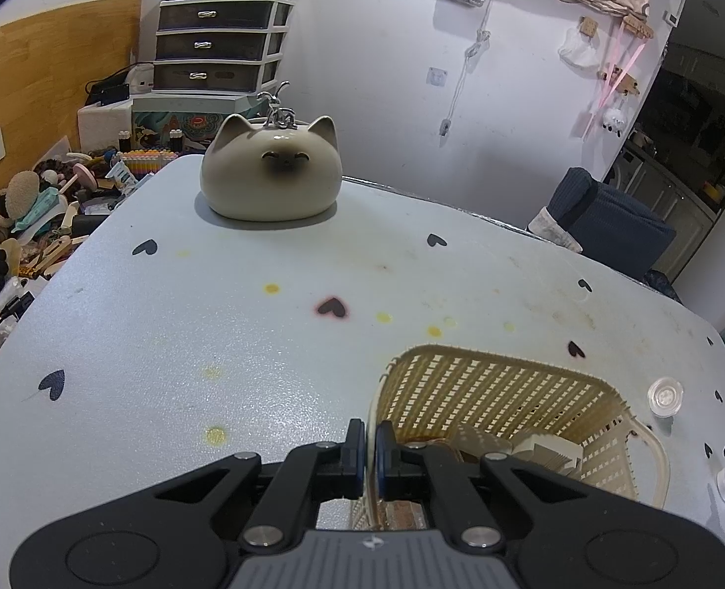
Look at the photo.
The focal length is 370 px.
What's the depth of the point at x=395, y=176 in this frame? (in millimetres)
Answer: 1204
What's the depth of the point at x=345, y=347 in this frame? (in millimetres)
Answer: 319
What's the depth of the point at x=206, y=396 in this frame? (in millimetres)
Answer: 254
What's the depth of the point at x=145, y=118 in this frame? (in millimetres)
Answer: 803
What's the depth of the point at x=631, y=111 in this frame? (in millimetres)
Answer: 873
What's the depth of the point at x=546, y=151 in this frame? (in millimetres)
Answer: 1061
